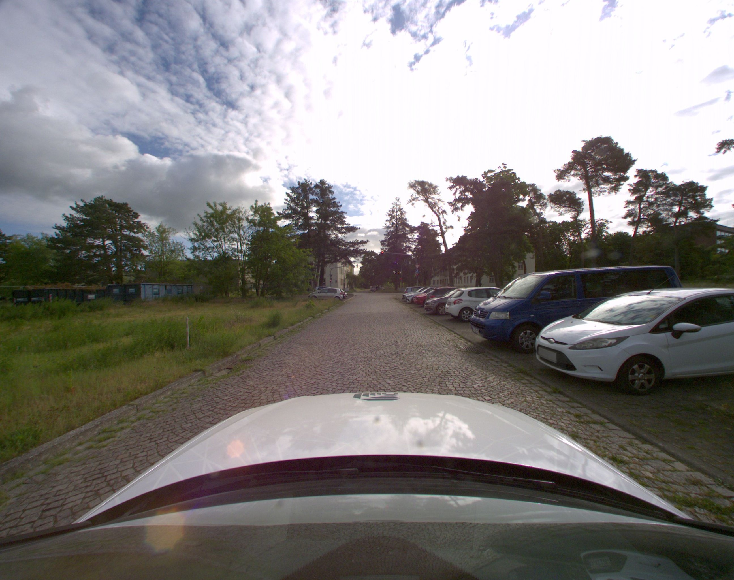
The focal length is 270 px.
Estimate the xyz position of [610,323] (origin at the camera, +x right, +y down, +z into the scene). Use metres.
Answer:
(3.84, 0.56, 4.43)

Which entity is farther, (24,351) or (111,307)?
(111,307)

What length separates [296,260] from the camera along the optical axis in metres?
27.5

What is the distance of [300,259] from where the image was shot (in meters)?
27.2

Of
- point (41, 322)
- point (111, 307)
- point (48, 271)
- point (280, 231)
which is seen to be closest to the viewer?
point (41, 322)

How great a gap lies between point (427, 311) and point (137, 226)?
67.7m

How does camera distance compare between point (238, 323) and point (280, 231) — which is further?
point (280, 231)

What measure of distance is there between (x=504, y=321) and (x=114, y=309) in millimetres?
22088

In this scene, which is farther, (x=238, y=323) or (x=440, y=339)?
(x=238, y=323)

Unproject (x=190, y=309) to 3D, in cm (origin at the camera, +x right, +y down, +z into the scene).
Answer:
(-1237, 143, 1866)

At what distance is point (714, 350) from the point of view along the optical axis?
159 inches

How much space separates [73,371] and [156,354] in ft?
5.86

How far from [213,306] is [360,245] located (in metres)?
33.8

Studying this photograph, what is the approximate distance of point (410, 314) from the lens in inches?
596

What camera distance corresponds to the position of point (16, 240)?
5349cm

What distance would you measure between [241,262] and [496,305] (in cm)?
2431

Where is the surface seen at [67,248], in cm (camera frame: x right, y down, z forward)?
(-4952, -636, 4458)

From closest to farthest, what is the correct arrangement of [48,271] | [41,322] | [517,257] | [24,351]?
[24,351] → [41,322] → [517,257] → [48,271]

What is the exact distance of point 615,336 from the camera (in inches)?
163

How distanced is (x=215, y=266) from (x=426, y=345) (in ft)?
81.9

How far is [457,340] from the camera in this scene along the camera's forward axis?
8.11 m

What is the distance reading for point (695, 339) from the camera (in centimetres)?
403

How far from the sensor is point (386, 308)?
18985 millimetres
